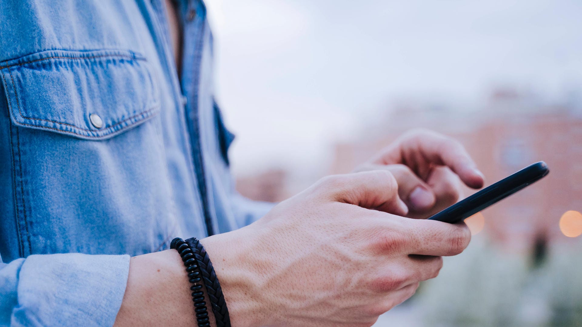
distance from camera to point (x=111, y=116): 24.5 cm.
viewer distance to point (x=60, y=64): 22.8 cm.
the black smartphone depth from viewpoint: 22.8 cm.
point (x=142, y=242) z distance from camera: 24.5 cm.
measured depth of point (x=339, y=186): 23.7 cm.
